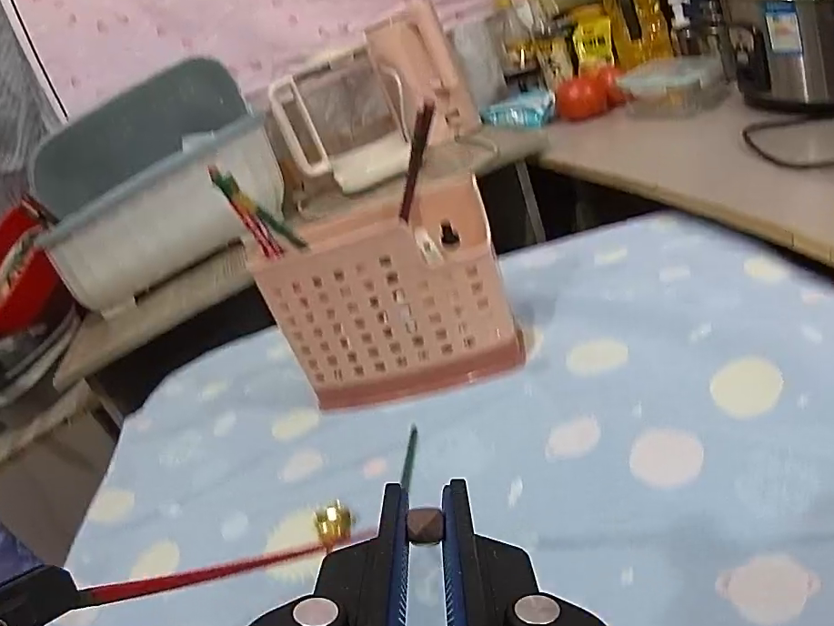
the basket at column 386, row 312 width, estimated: 184 millimetres
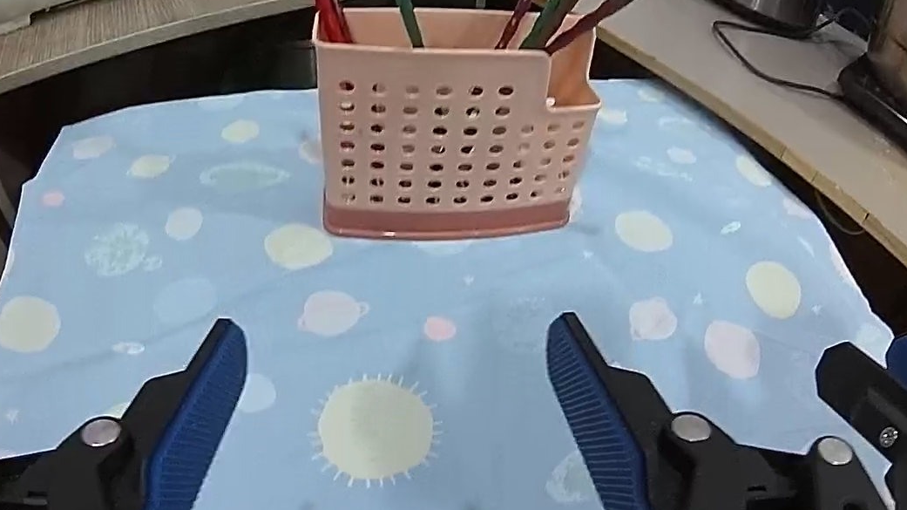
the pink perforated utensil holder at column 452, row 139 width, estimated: 180 millimetres
